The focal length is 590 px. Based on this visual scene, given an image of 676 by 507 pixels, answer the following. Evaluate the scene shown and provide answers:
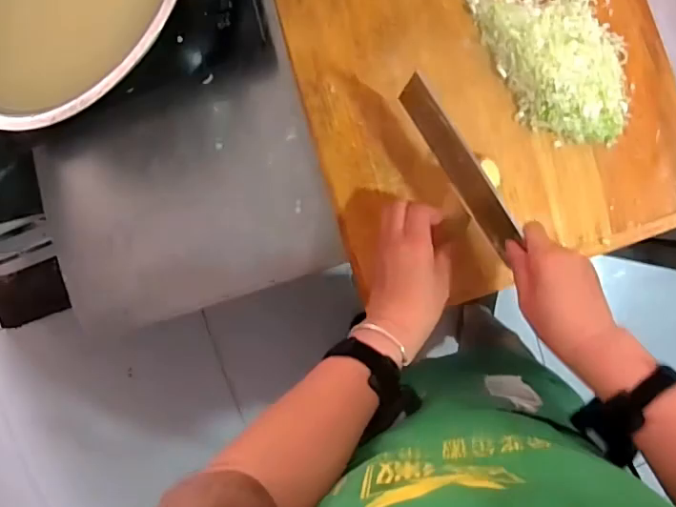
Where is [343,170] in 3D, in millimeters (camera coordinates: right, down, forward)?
(5, -90, 636)

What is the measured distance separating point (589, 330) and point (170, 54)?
20.62 inches

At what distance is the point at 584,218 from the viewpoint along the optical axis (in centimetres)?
62.4

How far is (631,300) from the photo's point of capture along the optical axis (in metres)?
1.37

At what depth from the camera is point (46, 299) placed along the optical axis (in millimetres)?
1490

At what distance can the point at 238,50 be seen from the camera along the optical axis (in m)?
0.66

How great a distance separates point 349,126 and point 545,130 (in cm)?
21.8

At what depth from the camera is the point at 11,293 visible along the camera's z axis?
4.892 feet

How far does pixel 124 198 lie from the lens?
683mm

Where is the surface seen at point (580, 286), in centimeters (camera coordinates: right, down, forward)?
(20.2, 3.0, 46.4)

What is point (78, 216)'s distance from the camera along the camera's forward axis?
69.7cm

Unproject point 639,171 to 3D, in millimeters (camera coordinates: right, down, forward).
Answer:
(346, -95, 611)

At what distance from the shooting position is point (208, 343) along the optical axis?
1.49 metres

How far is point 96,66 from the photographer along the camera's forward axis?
0.51m

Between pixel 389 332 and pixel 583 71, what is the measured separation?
0.35 meters
